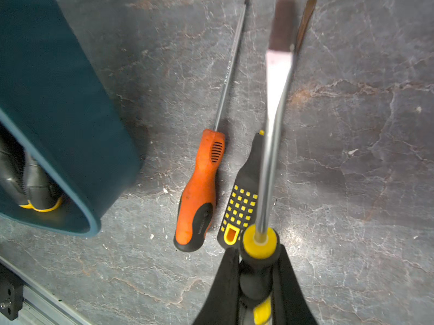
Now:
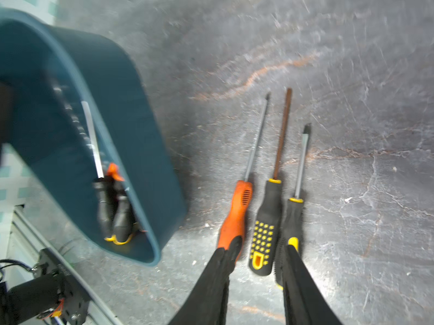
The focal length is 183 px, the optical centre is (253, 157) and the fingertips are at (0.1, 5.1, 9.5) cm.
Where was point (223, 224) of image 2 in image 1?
[185, 189]
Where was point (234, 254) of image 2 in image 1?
[202, 226]
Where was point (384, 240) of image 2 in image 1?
[392, 201]
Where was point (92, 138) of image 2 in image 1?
out of view
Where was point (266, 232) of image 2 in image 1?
[246, 202]
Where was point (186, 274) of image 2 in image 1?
[143, 250]
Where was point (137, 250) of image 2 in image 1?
[69, 219]
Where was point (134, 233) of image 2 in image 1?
[62, 196]
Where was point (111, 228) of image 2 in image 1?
[23, 190]
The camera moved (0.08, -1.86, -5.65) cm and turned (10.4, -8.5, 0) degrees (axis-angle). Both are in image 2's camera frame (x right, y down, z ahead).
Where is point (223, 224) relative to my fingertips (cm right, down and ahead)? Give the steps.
Match in image 1: (185, 189)
Lens distortion: small
Without the rotation = (185, 189) rotated by (-10.4, 8.5, 0) degrees = (212, 223)
Shift in x = 212 − 223 = -11 px
Pixels from centre = 212 − 253 = -41 px
Depth = (focal length × move right − pixels from centre × move ahead) / shift = (183 × 0.08 − (-41) × (-5.65)) / (-11) = (14.64 − 231.65) / (-11) = -217.01 / (-11) = 19.7 cm
Right of the camera ≈ -3.3 cm
Down from the camera ≈ 6.7 cm
Offset = (right, down, depth) − fingertips = (-3.3, 6.7, 19.7) − (0.1, 5.1, 9.5) = (-3.4, 1.6, 10.2) cm
Between the fingers? no
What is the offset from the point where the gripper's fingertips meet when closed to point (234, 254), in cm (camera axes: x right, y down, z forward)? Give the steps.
Match in image 1: (202, 226)
Lens distortion: small, but non-square pixels can throw off triangulation
Depth by eye ≈ 20.2 cm
Right of the camera ≈ -2.1 cm
Down from the camera ≈ 10.0 cm
Offset = (right, down, depth) − fingertips = (-2.1, 10.0, 20.2) − (0.1, 5.1, 9.5) = (-2.2, 4.9, 10.7) cm
Between the fingers? no
